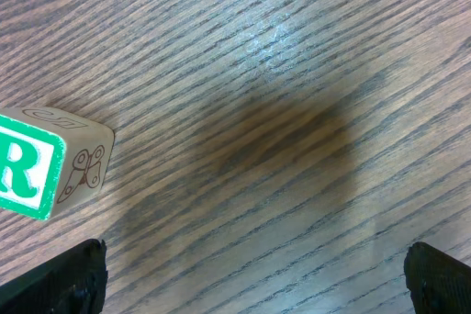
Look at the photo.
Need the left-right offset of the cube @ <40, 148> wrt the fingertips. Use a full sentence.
The left/right displacement of the cube @ <40, 148> relative to the tool tip is 70mm left.
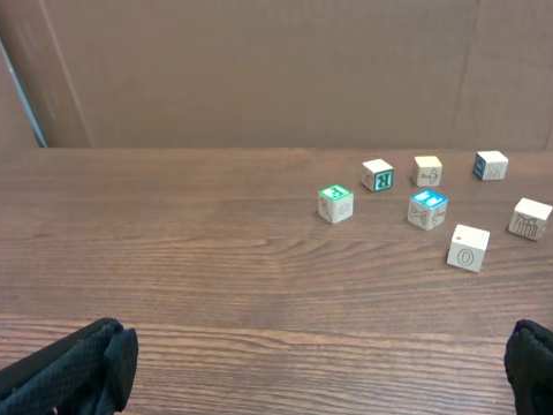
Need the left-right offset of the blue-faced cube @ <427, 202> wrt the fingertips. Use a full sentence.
The left/right displacement of the blue-faced cube @ <427, 202> relative to the tool tip is 129mm right.
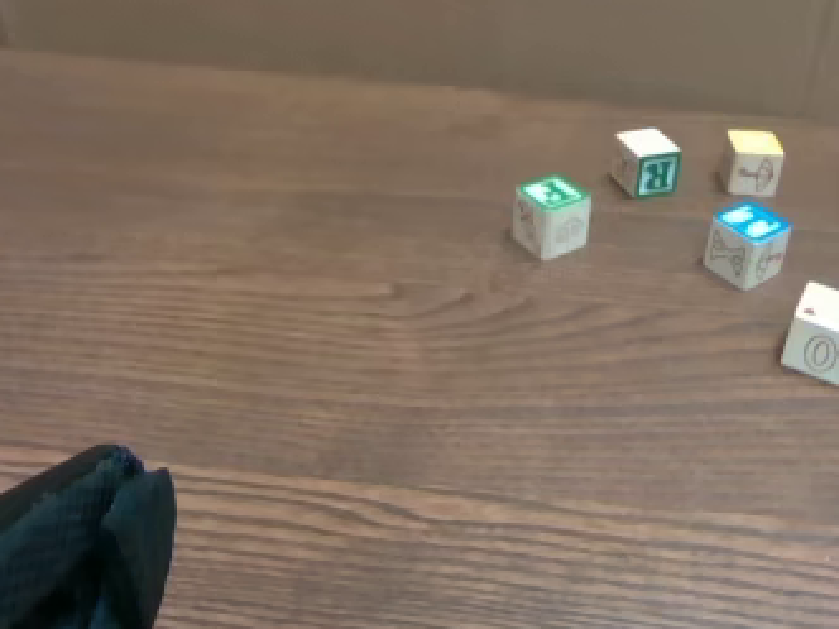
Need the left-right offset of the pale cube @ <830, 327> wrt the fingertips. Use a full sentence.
The left/right displacement of the pale cube @ <830, 327> relative to the tool tip is 123mm right.
